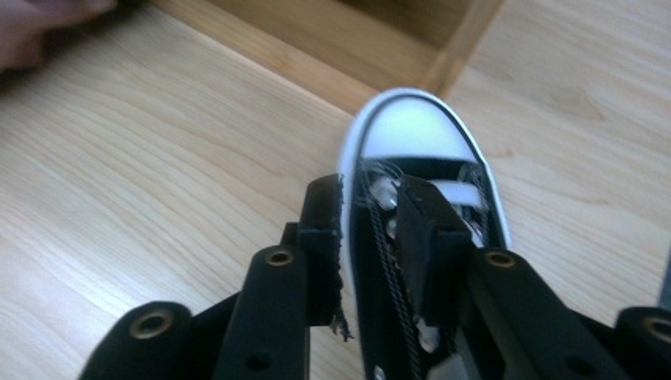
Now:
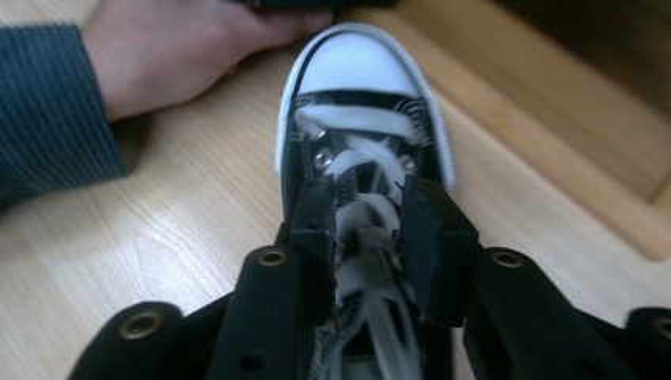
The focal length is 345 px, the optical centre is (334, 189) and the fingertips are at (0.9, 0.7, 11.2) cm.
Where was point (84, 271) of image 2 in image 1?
out of view
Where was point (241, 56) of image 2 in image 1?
[22, 36]
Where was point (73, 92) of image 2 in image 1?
out of view
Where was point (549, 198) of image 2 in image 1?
[334, 115]
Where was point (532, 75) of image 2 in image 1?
[309, 22]
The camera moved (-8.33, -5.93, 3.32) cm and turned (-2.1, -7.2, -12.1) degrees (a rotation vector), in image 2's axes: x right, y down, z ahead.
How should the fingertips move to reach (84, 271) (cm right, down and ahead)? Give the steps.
Match in image 1: out of view, so can't triangulate
Depth by eye ≈ 18.8 cm
Right of the camera ≈ -13.8 cm
Down from the camera ≈ 4.5 cm
From the fingertips = (right, down, depth) - fingertips = (-13.8, 4.5, 18.8) - (0.9, 0.7, 11.2) = (-14.7, 3.8, 7.6) cm
Between the fingers? no
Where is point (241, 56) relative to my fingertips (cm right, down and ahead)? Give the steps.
Match in image 1: (22, 36)
Lens distortion: small
Corrected for the turn = (22, 36) rotated by (2.1, 7.2, 12.1) degrees = (124, -18)
Disparity in x = 124 - 241 = -117 px
Pixels from centre = 124 - 334 = -210 px
Depth = (focal length * move right - pixels from centre * move ahead) / disparity = (345 * (-8.33) - (-210) * 3.32) / (-117) = (-2873.85 - (-697.2)) / (-117) = -2176.65 / (-117) = 18.6 cm
Right of the camera = (x - centre x) * depth / focal length = (241 - 334) * 18.6 / 345 = -5.0 cm
Down from the camera = (y - centre y) * depth / focal length = (56 - 189) * 18.6 / 345 = -7.2 cm
From the fingertips = (right, down, depth) - fingertips = (-5.0, -7.2, 18.6) - (0.9, 0.7, 11.2) = (-5.9, -7.9, 7.4) cm
Between the fingers? no
